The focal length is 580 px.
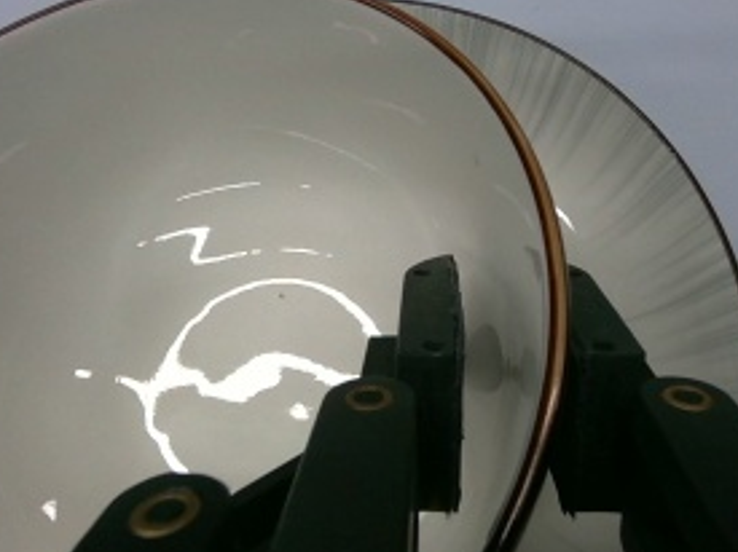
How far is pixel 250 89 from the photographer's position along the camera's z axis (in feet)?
0.412

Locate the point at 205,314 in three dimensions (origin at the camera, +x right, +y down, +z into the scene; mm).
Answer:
(-40, 10, 149)

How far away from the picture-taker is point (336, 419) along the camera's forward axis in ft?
0.205

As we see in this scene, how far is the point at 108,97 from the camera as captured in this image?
5.06 inches

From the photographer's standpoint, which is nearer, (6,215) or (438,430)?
(438,430)

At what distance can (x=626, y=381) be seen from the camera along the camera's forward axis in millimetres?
67

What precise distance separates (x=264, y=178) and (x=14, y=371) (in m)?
0.070

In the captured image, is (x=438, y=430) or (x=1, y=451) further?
(x=1, y=451)

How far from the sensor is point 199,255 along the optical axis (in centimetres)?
15.3

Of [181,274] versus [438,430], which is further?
[181,274]

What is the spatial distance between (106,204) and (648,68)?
5.70 inches

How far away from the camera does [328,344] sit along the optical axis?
13.5 cm

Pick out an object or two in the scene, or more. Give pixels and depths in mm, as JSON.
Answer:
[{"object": "plate", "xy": [664, 271], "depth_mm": 114}]

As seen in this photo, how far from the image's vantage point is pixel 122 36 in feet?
0.384

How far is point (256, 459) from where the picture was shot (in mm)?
128

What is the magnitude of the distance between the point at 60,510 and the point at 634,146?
142 mm

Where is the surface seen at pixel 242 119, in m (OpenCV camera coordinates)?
(-0.027, -0.035, 0.133)
